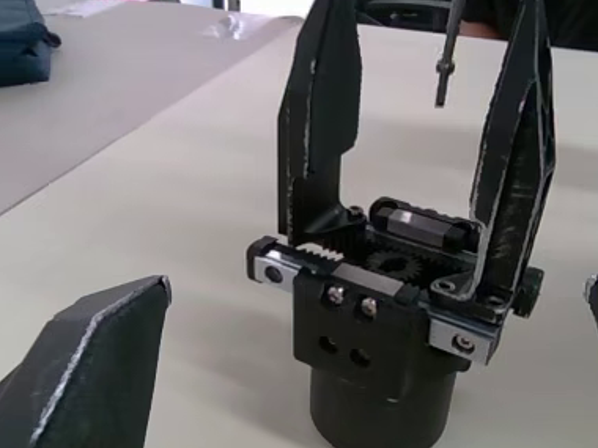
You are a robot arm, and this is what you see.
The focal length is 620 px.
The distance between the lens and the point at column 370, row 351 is 16.4 cm.
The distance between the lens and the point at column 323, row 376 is 18.6 cm.
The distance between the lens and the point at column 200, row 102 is 48.6 cm.
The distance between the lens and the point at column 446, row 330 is 15.7 cm.
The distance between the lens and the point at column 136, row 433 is 8.5 cm.
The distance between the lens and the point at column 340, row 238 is 19.0 cm.
